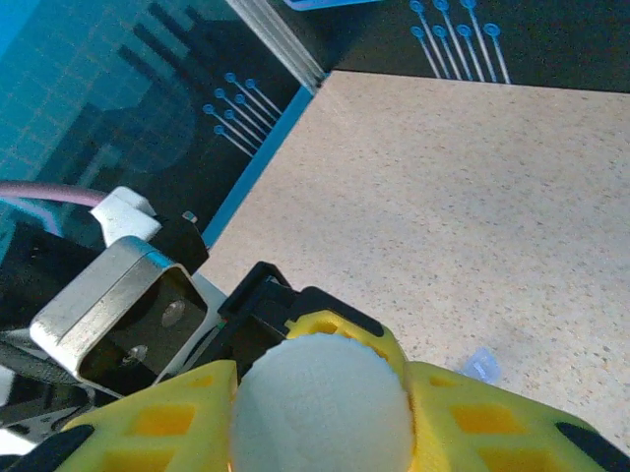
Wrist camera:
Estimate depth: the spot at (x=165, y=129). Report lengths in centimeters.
Its depth is about 69 cm.

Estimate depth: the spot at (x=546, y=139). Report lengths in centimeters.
Its depth is about 43 cm.

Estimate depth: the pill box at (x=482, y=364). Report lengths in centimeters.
Its depth is about 37 cm.

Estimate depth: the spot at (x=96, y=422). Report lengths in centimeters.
Its depth is about 7 cm.

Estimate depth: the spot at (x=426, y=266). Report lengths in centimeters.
Its depth is about 46 cm.

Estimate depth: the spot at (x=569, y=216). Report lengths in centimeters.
Its depth is about 38 cm.

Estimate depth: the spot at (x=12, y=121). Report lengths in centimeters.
Roughly 56 cm from the viewpoint.

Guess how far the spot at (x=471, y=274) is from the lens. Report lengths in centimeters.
Its depth is about 42 cm.

